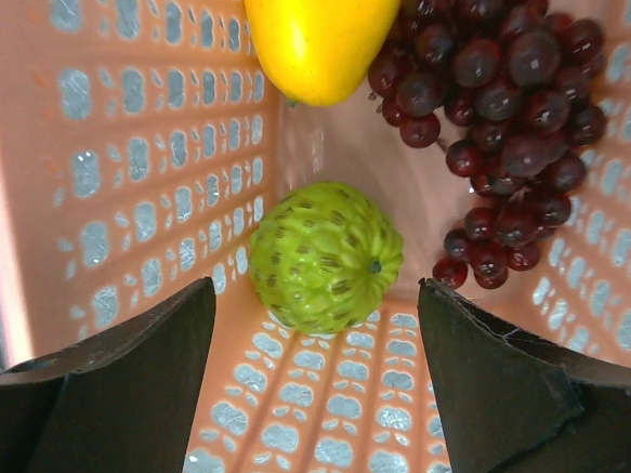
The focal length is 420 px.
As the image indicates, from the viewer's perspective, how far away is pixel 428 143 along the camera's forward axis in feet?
0.615

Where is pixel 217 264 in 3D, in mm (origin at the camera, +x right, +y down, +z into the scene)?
(-47, 14, 205)

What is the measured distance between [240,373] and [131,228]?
8.9 cm

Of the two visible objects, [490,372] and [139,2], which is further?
[139,2]

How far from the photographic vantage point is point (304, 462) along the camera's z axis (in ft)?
0.533

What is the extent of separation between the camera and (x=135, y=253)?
148 mm

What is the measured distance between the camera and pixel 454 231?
23.0cm

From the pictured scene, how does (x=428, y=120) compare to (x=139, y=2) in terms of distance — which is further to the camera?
(x=428, y=120)

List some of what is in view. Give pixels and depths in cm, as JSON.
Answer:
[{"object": "green fruit", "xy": [326, 259], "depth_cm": 18.7}, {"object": "pink basket", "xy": [116, 138], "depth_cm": 13.1}]

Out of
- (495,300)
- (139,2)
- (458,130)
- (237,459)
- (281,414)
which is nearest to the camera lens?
(139,2)

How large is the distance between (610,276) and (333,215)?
11.5cm

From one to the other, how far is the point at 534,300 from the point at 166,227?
18.9cm

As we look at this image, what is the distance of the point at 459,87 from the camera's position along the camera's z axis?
0.602 ft

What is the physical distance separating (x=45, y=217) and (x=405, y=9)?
156 millimetres

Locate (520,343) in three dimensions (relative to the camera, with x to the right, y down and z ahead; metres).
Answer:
(0.043, 0.023, 0.088)

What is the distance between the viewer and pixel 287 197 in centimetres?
21.1

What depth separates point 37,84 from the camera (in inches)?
4.06

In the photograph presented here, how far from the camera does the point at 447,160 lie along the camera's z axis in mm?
204
